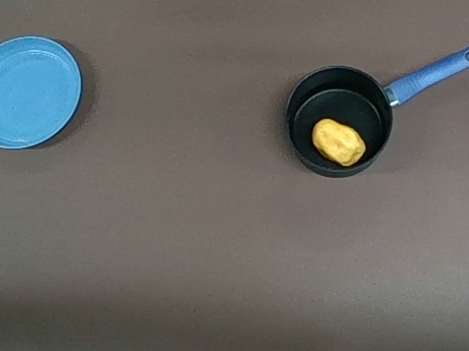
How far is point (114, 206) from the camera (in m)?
1.040
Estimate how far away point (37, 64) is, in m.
1.117
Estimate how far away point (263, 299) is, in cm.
99.6
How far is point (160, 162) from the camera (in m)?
1.064
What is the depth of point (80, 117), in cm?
108.3
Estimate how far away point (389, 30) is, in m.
1.142
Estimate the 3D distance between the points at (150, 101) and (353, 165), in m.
0.369
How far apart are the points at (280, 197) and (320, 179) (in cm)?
7.0
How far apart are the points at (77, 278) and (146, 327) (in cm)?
13.7
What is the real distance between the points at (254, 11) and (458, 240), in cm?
52.7
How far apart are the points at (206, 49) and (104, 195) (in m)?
0.297
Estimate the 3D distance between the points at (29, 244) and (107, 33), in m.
0.373
